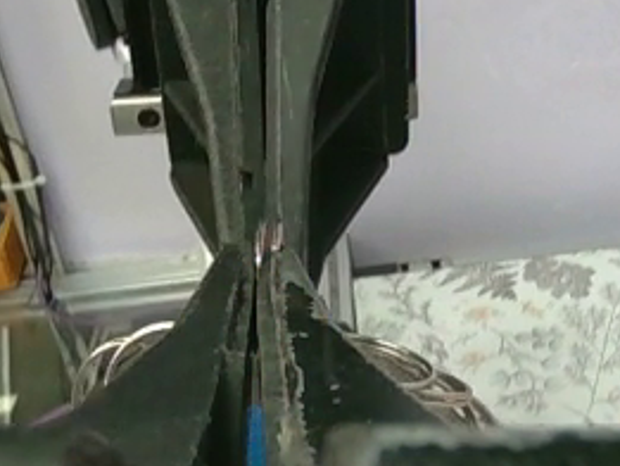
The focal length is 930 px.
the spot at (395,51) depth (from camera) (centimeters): 22
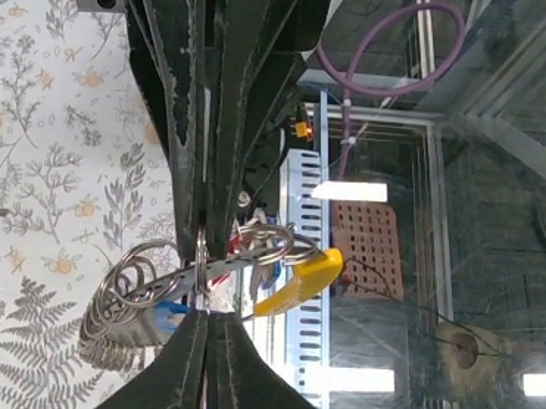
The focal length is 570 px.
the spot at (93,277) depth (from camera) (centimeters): 50
